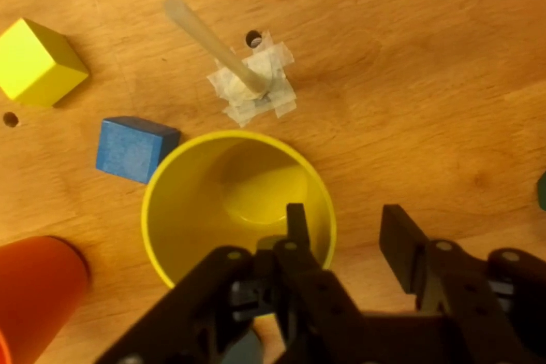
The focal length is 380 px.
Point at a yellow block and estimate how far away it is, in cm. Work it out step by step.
Pixel: (32, 63)
Endpoints: (2, 89), (66, 38)
Apparent span = √((66 − 2)² + (89 − 38)²) = 82 px
Physical span ≈ 4.5 cm
Distance = focal length × physical span / apparent span = 380 × 4.5 / 82 = 20.9 cm
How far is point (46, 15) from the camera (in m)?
0.221
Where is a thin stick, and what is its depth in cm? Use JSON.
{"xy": [216, 47], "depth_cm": 15.2}
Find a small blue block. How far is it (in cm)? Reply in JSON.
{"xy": [132, 148], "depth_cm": 20.3}
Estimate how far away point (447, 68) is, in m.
0.206
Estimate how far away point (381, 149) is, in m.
0.219
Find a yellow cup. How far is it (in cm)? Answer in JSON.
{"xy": [187, 207], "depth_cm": 18.8}
